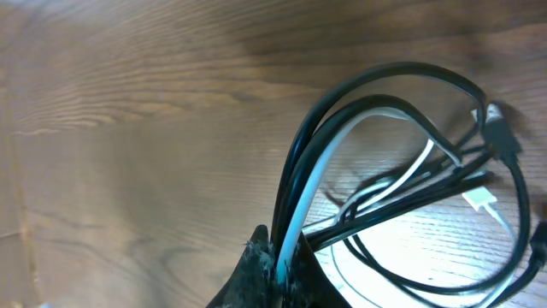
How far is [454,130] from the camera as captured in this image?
0.198 metres

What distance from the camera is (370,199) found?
0.776 ft

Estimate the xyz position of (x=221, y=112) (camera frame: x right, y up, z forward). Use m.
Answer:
(-0.055, 0.045, 0.314)

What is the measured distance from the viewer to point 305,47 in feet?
0.822

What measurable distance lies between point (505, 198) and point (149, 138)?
394 millimetres

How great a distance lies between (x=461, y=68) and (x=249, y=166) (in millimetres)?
205

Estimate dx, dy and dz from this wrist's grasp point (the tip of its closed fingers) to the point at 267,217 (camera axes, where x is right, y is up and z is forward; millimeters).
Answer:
(-3, -35, 202)

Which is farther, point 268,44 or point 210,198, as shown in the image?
point 210,198

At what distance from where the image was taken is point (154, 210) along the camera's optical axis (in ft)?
1.341

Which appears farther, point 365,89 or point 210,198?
point 210,198

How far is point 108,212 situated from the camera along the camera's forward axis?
1.598ft

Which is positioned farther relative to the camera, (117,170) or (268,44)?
(117,170)

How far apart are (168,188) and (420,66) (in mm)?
330

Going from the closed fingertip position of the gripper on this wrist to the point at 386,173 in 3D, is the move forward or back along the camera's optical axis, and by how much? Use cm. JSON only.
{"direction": "forward", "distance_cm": 13.2}

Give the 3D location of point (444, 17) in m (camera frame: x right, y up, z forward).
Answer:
(0.122, 0.095, 0.193)

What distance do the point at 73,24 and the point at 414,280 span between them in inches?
24.02

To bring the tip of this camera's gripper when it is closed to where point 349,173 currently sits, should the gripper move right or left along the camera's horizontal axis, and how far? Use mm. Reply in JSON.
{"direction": "right", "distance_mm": 70}

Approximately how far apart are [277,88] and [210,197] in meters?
0.158

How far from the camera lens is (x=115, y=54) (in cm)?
41.4

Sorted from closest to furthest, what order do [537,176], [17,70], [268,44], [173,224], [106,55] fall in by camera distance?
1. [537,176]
2. [268,44]
3. [173,224]
4. [106,55]
5. [17,70]

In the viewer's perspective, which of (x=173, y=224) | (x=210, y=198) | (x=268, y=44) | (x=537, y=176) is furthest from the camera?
(x=173, y=224)

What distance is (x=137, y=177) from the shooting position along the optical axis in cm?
42.3

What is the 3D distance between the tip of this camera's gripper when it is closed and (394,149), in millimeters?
165

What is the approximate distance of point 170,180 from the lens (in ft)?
1.246

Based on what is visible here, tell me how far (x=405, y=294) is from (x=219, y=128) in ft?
0.796

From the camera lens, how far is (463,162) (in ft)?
0.645

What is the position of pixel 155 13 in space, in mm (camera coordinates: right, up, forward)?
(-149, 180, 355)
